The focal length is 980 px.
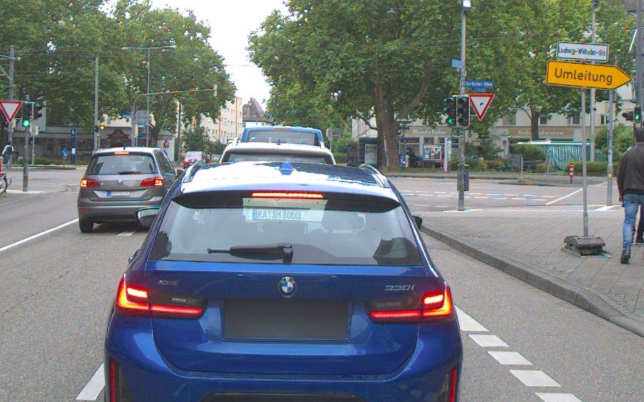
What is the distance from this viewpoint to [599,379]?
277 inches

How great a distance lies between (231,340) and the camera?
4337 millimetres

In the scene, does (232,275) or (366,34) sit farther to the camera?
(366,34)

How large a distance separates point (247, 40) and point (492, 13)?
59.7ft

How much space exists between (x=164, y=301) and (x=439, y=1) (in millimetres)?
64335

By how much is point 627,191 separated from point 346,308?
9951 millimetres

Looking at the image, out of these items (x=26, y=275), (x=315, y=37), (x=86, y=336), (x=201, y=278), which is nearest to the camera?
(x=201, y=278)

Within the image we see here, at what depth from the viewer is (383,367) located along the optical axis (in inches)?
172

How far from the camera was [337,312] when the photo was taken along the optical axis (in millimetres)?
4451

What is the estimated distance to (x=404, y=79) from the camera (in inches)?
2831

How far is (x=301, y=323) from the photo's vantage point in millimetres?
4417

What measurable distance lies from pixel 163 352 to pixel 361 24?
69.5 m

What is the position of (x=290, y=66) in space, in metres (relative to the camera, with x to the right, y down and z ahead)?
(-2.29, -9.42, 71.71)

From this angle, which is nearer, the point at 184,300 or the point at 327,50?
the point at 184,300

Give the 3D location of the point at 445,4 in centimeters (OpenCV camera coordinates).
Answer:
(850, -1289, 6737)

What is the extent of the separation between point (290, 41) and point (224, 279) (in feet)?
229

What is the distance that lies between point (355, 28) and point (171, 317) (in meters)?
75.6

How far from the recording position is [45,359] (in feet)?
23.7

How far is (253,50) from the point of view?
240ft

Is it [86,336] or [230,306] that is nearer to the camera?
[230,306]

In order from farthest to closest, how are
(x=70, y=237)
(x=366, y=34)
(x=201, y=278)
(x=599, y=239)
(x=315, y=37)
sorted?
(x=366, y=34) > (x=315, y=37) > (x=70, y=237) > (x=599, y=239) > (x=201, y=278)

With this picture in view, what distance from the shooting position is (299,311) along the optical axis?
14.5ft

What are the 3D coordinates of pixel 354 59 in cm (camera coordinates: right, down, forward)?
(227, -946, 6856)
